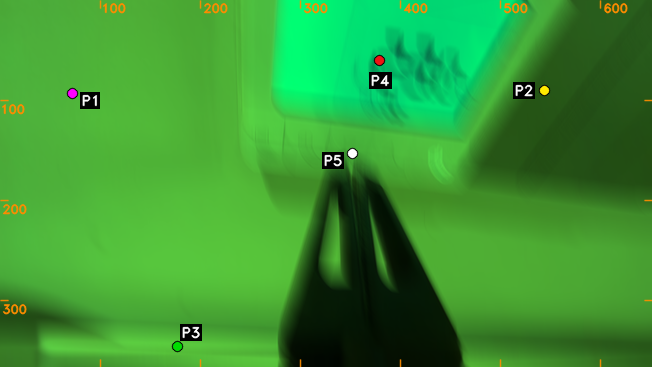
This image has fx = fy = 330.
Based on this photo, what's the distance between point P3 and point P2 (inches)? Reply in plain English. Point P3 and point P2 are 10.3 inches apart.
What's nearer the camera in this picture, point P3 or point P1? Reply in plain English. Of point P3 and point P1, nearest the camera position is point P1.
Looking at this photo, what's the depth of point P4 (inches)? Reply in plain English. From the look of it, point P4 is 3.8 inches from the camera.
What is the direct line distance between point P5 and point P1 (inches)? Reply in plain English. The actual distance between point P5 and point P1 is close to 4.1 inches.
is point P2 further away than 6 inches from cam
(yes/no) No
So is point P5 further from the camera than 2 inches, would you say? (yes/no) Yes
